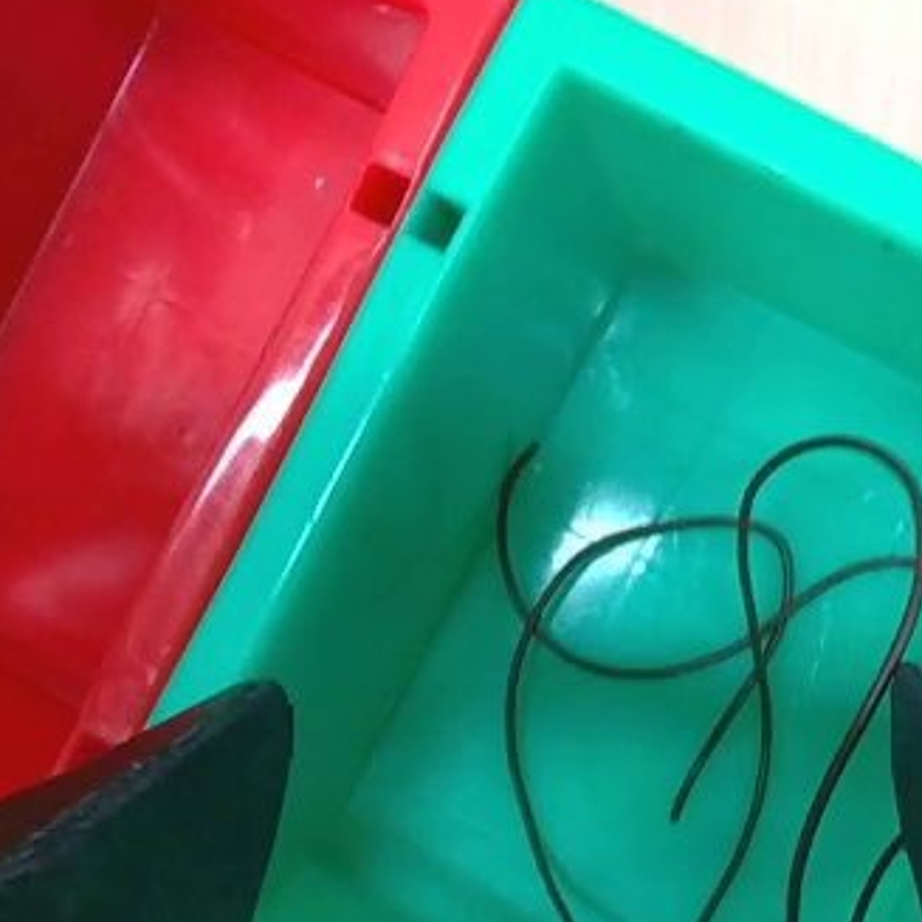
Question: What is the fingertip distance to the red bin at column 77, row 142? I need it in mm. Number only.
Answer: 178

